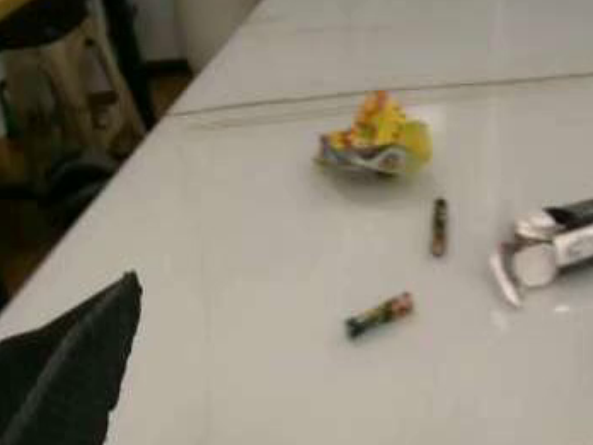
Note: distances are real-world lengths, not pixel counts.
The segment joining pixel column 232, row 341 and pixel column 345, row 399 has a length of 84 mm.
Looking through the camera, pixel column 123, row 210 is about 479 mm away.
From the lens, pixel column 276, row 442 is about 287 mm away.
In this photo, of pixel column 345, row 399 and pixel column 232, row 341, the more distant one is pixel column 232, row 341.
The z-distance from the camera to pixel column 537, row 396 is 272 mm.
In camera coordinates, pixel column 195, row 21 has a depth of 2334 mm.
The segment joining pixel column 537, row 396 and pixel column 292, row 28 has a length of 512 mm.
From the viewpoint of this photo, pixel column 292, row 28 is 703 mm away.
